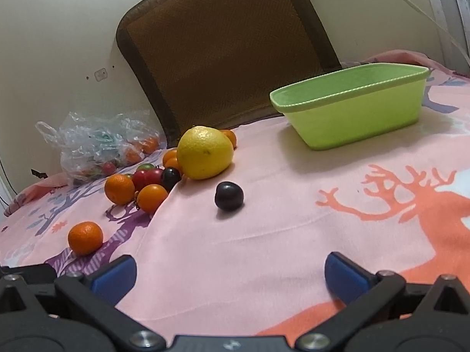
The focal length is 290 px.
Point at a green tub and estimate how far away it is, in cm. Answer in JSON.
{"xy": [352, 112], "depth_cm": 23.7}
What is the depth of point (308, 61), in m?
0.483
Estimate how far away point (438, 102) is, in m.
0.263
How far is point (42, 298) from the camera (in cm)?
7.2
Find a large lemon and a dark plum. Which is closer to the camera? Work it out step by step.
Large lemon: pixel (204, 152), depth ≈ 29.6 cm
Dark plum: pixel (229, 195), depth ≈ 22.8 cm
Compare the depths: 22.8 < 29.6
Closer: dark plum
